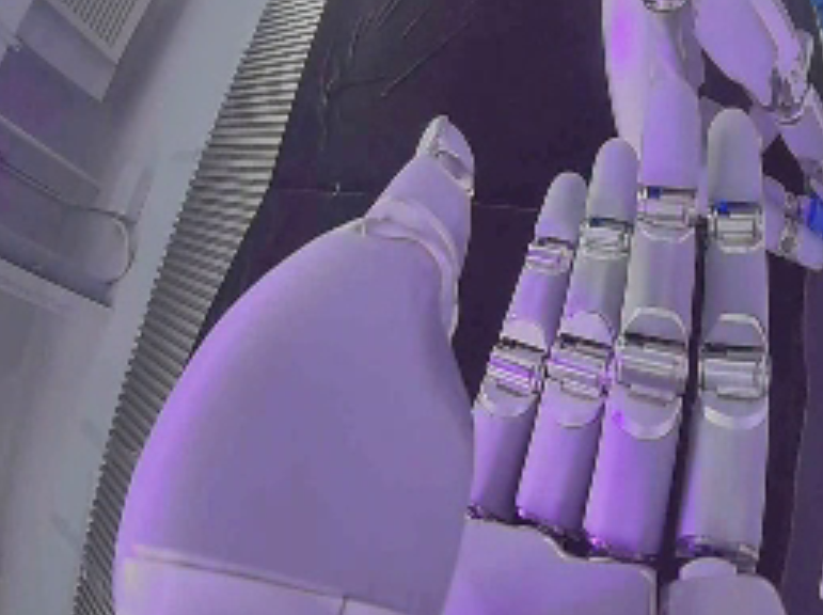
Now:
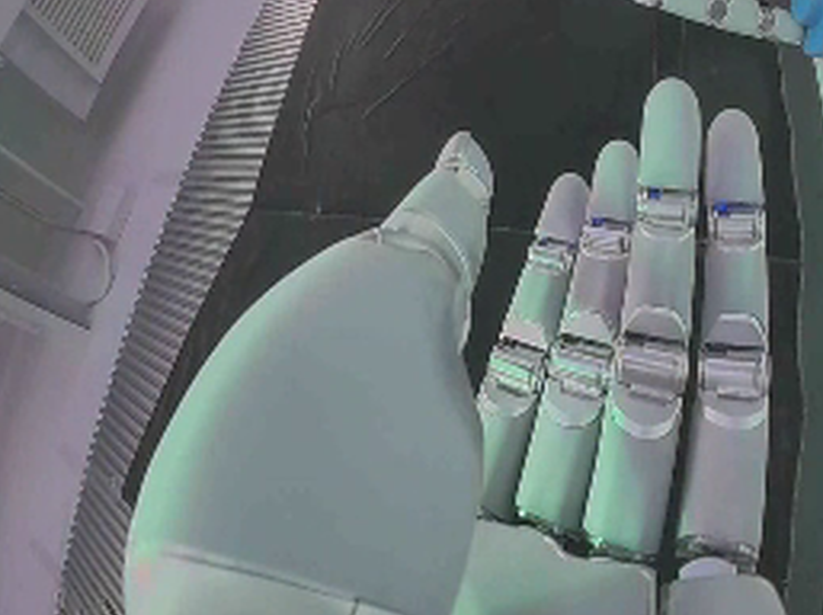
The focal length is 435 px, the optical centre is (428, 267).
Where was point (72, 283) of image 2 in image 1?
[91, 262]
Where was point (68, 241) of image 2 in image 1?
[87, 221]
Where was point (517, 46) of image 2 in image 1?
[534, 26]
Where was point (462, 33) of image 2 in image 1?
[480, 12]
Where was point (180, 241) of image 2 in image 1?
[199, 219]
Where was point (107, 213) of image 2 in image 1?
[125, 192]
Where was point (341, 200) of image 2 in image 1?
[360, 178]
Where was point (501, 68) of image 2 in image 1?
[518, 48]
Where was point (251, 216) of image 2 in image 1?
[269, 194]
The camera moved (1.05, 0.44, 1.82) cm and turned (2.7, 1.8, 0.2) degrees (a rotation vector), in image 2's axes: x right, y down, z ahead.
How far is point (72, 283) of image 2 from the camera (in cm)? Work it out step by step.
Match in image 1: (91, 262)
Lens distortion: too large to triangulate
Depth ≈ 152.1 cm
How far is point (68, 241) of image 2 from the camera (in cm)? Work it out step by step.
Match in image 1: (87, 221)
Lens distortion: too large to triangulate
Depth ≈ 160.4 cm
